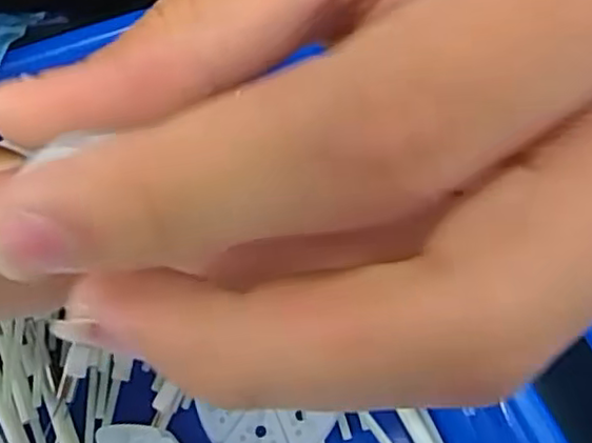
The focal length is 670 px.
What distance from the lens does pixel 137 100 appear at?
9.6cm

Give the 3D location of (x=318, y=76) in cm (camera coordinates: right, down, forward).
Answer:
(0.2, -1.6, 7.2)

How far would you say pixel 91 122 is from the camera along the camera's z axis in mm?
96

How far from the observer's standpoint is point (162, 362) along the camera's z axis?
85mm

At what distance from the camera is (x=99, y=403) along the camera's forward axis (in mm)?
182

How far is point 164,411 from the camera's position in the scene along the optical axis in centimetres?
18.1

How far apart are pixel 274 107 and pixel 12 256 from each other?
0.119 ft

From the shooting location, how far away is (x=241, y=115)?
0.238 feet

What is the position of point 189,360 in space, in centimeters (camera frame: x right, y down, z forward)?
(-1.4, 1.7, 8.3)

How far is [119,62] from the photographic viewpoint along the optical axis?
95 mm

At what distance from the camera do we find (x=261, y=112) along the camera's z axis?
7.2 centimetres

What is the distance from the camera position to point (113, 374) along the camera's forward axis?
185 mm

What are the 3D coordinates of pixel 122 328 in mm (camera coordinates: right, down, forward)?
(-23, 14, 85)
